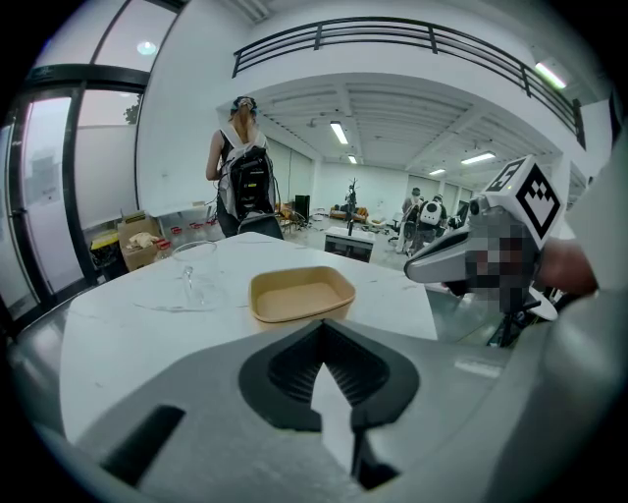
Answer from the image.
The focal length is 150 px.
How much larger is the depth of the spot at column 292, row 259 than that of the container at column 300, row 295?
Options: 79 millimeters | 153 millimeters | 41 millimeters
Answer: 153 millimeters
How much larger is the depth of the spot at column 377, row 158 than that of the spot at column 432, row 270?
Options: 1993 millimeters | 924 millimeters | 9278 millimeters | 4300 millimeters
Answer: 4300 millimeters
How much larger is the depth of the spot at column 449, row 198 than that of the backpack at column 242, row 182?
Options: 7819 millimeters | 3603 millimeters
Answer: 3603 millimeters
